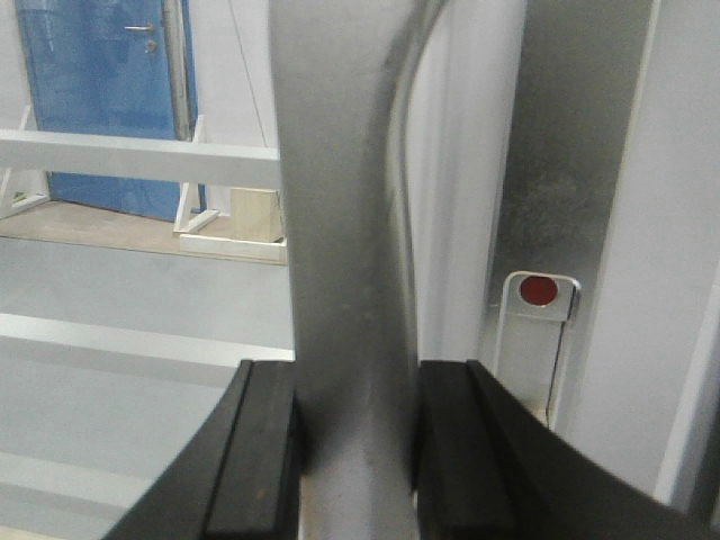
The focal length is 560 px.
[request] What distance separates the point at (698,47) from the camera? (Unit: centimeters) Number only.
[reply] 16.6
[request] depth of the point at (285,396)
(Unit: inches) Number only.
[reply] 3.7
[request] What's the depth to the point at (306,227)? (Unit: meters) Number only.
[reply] 0.083
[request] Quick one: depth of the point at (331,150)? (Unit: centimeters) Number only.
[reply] 7.9
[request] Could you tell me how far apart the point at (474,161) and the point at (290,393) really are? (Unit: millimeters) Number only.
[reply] 141
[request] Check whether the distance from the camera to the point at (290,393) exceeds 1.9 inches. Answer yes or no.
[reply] yes
